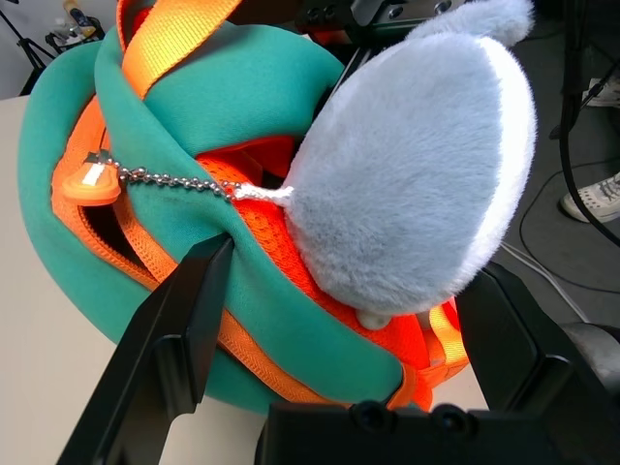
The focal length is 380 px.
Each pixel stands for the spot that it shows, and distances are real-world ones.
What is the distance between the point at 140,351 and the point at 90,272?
68mm

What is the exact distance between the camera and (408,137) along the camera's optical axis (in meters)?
0.099

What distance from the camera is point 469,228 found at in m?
0.095

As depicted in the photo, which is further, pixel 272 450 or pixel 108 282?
pixel 108 282

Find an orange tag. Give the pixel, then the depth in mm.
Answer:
(91,179), 112 mm

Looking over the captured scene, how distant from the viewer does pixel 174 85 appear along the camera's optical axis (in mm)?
122

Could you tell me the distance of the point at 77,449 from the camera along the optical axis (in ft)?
0.188

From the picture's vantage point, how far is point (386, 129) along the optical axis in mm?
102

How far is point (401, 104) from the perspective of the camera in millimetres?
100

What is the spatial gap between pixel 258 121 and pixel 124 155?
0.143ft

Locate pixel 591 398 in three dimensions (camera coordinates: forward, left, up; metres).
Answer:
(0.072, -0.053, -0.031)

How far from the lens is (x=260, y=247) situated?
11.9 centimetres

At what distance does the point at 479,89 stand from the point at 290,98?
0.208ft

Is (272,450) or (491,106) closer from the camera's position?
(272,450)

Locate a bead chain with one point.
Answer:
[165, 179]

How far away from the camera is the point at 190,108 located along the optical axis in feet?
0.397

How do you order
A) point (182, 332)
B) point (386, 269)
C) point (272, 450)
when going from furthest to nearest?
1. point (386, 269)
2. point (182, 332)
3. point (272, 450)

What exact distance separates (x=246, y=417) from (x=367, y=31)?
0.274m

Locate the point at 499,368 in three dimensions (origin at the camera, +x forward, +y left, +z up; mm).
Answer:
(92, -46, -32)
